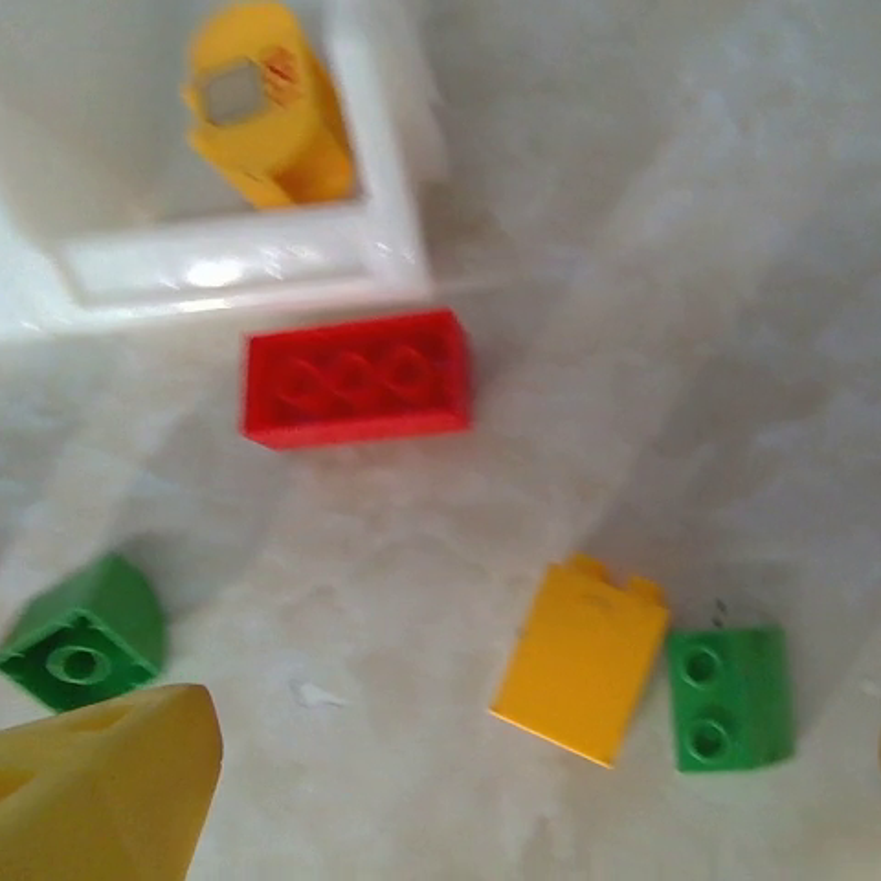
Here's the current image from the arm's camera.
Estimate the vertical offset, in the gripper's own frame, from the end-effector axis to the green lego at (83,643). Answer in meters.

Down: 0.063 m

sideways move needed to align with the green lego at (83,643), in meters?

Left: 0.130 m

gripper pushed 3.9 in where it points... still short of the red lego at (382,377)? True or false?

True

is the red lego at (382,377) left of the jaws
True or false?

True

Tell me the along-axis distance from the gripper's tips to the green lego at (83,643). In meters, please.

0.088 m

